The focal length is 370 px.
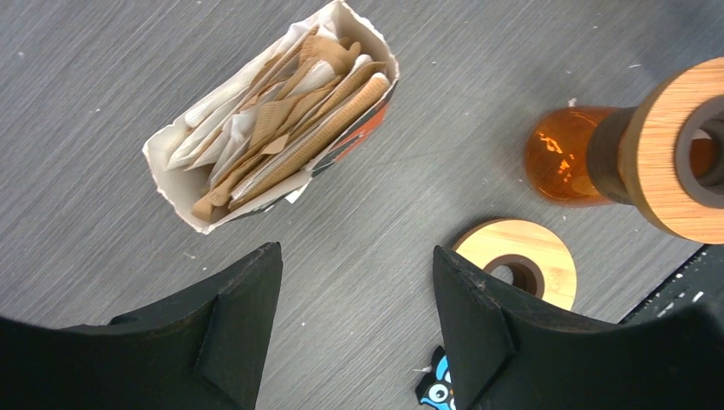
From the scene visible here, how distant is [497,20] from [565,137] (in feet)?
0.402

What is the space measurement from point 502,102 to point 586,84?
80 millimetres

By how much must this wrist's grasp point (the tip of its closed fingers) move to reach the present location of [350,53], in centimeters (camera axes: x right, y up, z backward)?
(-0.4, 10.1, -5.0)

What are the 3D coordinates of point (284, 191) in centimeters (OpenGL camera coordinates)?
(-4.1, 0.8, -19.7)

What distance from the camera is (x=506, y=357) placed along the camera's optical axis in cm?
7.3

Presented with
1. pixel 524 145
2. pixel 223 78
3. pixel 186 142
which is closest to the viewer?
pixel 186 142

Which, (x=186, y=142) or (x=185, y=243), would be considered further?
(x=185, y=243)

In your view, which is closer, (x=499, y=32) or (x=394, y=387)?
(x=499, y=32)

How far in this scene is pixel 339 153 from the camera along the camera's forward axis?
0.286m

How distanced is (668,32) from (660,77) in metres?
0.039

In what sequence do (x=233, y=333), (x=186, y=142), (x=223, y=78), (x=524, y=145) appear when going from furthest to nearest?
(x=524, y=145) > (x=223, y=78) > (x=186, y=142) > (x=233, y=333)

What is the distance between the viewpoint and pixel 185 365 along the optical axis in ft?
0.226

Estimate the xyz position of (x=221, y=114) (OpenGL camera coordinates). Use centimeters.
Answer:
(-7.6, 5.0, -20.0)

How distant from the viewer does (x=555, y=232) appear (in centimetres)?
34.5

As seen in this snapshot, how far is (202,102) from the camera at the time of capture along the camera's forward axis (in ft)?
0.622

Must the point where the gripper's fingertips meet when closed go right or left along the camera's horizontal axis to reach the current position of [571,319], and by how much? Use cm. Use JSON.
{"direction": "right", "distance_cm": 4.5}

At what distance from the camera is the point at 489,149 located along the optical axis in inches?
13.09

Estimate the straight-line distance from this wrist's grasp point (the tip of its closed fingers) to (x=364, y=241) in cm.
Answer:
18.7

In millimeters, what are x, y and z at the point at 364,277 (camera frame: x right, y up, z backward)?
(3, -64, -340)

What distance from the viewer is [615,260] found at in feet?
1.150

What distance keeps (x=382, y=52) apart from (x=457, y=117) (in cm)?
14.8

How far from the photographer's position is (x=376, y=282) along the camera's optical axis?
1.118 ft

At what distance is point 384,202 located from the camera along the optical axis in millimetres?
333

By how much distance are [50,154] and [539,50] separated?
17.12 inches

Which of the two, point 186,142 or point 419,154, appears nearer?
point 186,142

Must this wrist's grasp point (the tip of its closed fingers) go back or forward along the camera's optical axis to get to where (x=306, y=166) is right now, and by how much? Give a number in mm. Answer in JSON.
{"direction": "forward", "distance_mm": 51}

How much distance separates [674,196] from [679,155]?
0.022 m
